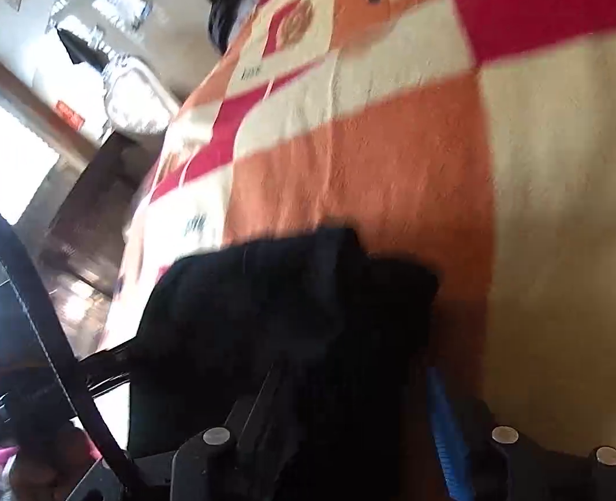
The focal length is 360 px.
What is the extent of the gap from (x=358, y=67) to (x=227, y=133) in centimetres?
19.5

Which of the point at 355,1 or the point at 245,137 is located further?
the point at 355,1

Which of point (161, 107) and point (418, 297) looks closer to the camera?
point (418, 297)

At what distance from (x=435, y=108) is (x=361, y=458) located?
0.197 meters

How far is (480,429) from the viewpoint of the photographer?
71 mm

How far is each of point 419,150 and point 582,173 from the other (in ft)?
0.326

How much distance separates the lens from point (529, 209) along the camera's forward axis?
0.146 metres

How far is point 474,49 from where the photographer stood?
183mm

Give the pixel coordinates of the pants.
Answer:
[294, 329]

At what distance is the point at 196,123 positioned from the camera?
71.4cm

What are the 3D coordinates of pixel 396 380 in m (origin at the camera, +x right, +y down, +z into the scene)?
(0.037, 0.055, 0.139)

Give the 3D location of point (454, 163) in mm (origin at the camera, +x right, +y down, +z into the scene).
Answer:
(81, -50, 185)

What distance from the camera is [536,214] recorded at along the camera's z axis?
14.2 centimetres

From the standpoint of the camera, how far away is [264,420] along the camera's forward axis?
0.266 ft

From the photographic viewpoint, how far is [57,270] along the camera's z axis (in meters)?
2.011

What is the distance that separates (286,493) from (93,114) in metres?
2.578

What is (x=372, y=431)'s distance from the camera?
0.127 m

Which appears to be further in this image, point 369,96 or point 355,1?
point 355,1
